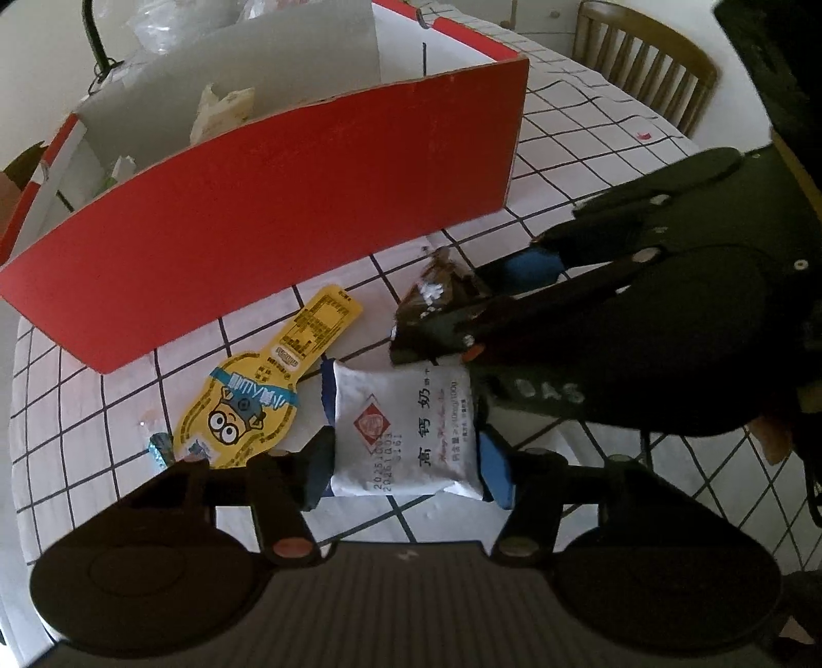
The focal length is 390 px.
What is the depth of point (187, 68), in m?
0.22
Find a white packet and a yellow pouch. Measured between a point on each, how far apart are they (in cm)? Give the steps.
White packet: pixel (404, 427), depth ≈ 13.6 cm
Yellow pouch: pixel (244, 411), depth ≈ 16.7 cm
Gap across the image ≈ 7.5 cm
Depth gap = 16.7 − 13.6 = 3.1 cm
Distance = √(gap across the image² + depth gap²) = √(7.5² + 3.1²) = 8.1 cm
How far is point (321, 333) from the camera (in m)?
0.18
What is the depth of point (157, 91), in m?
0.22
